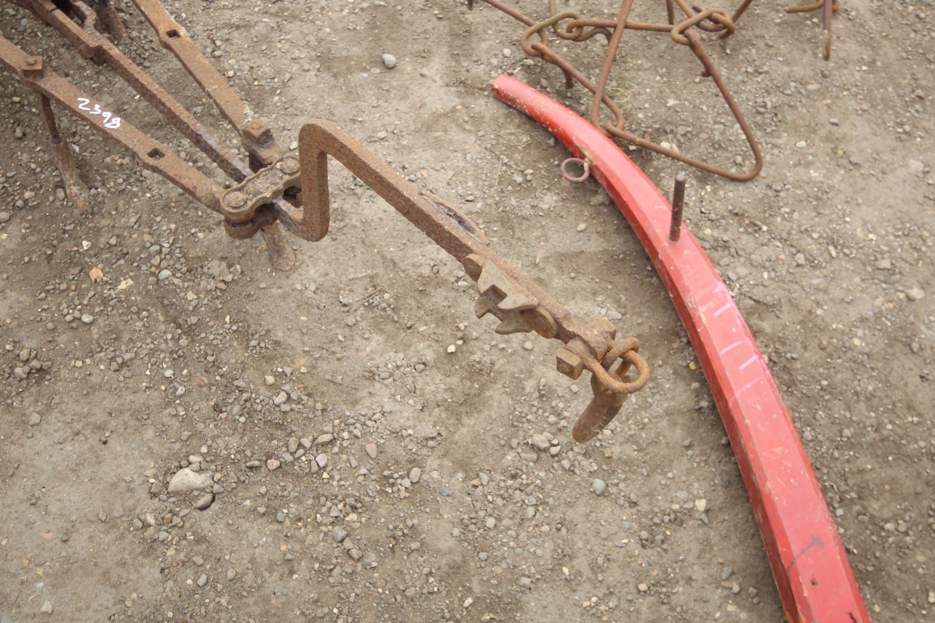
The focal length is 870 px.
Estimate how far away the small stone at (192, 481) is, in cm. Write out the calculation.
Opposite edges: (167, 488), (212, 481)
Physical size ≈ 14.5 cm
Size in pixels = √((212 - 167)² + (488 - 481)²) = 46 px
Depth = focal length × physical size / size in pixels = 870 × 14.5 / 46 = 274.2 cm
